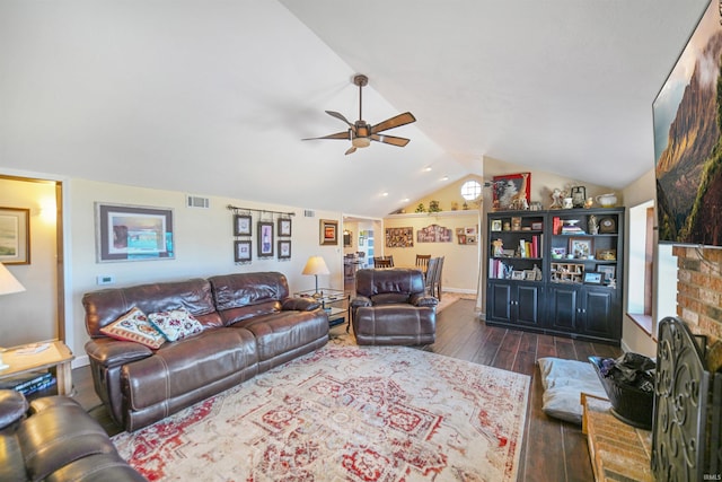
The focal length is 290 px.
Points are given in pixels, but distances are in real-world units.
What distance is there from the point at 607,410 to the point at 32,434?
10.3ft

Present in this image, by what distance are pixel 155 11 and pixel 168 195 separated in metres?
2.62

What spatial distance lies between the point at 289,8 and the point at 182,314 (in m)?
2.86

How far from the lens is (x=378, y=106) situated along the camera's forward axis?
3.71 m

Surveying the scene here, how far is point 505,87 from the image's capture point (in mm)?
2225

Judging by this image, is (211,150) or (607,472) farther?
(211,150)

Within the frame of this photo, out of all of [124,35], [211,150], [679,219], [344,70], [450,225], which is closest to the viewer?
[679,219]

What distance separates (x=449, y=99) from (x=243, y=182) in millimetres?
3164

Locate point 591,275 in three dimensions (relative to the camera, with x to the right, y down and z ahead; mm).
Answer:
(3234, 490, 4098)

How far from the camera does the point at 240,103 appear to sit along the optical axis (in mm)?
3000

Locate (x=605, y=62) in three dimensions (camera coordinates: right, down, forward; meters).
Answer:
(1.34, -0.98, 1.61)

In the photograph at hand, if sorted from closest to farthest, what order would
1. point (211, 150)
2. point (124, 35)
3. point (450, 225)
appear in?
point (124, 35), point (211, 150), point (450, 225)

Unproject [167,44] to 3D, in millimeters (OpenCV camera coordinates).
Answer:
(-1448, -1469, 2188)

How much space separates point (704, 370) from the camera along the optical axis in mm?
911

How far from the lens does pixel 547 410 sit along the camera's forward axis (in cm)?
232

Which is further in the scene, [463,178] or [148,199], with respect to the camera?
[463,178]

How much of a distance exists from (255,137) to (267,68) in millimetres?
1127

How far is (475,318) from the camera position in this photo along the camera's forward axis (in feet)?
16.9

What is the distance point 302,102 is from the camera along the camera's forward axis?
3.24 metres

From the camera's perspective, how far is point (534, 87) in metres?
2.10

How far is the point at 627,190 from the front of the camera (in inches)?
152

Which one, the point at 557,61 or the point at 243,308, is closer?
the point at 557,61

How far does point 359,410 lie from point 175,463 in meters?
1.28
